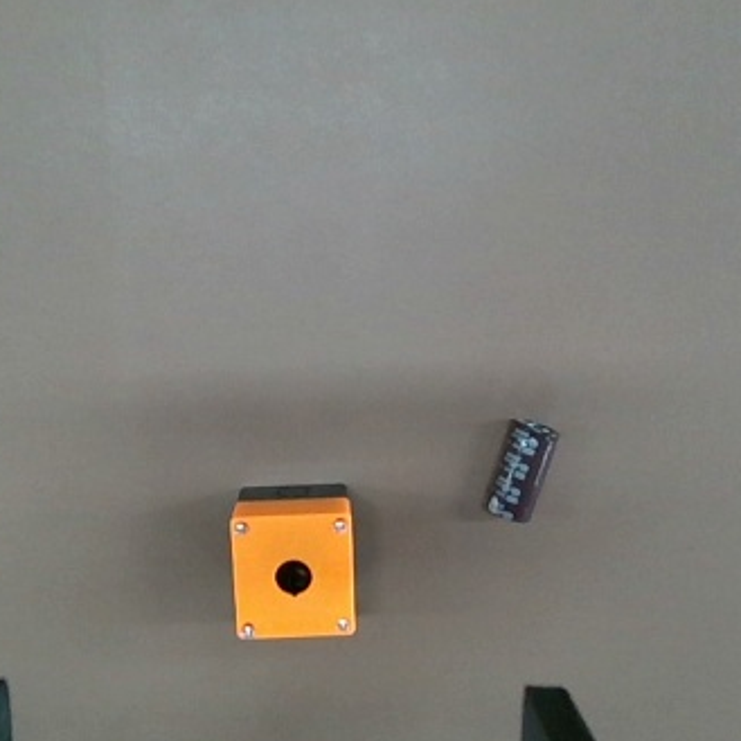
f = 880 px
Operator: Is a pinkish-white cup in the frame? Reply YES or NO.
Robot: NO.
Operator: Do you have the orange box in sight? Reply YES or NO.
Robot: YES.
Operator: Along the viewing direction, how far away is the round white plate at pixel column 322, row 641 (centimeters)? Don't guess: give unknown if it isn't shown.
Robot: unknown
